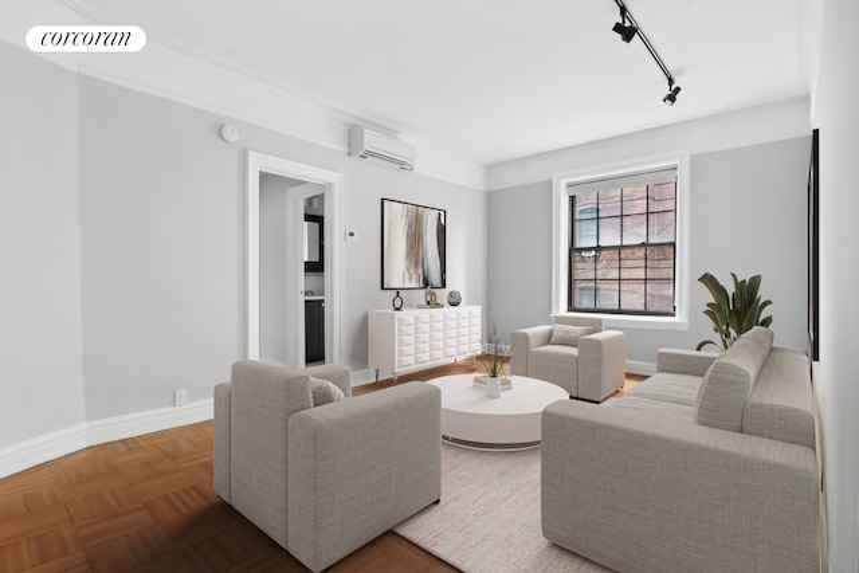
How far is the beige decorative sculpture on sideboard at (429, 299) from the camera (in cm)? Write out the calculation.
Edges: (417, 305), (444, 305)
Actual span ≈ 32.0 cm
Apparent span = 444 − 417 = 27 px
Focal length ≈ 430 px
Distance from the camera = focal length × actual span ÷ apparent span = 430 × 32.0 ÷ 27 = 509.6 cm
